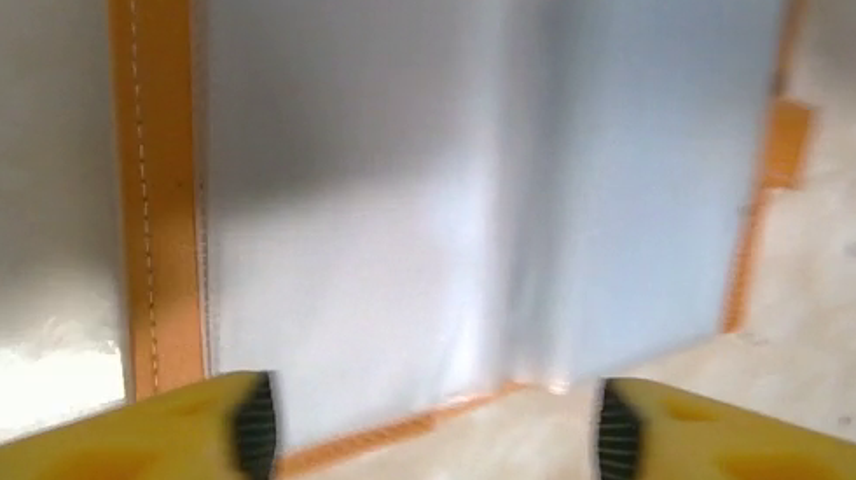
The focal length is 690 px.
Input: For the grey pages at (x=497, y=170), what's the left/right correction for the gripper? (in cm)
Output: Right 1.1 centimetres
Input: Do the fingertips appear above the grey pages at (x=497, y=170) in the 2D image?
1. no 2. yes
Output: 1. no
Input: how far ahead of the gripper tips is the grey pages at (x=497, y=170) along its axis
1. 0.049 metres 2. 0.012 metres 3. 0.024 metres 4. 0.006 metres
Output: 1. 0.049 metres
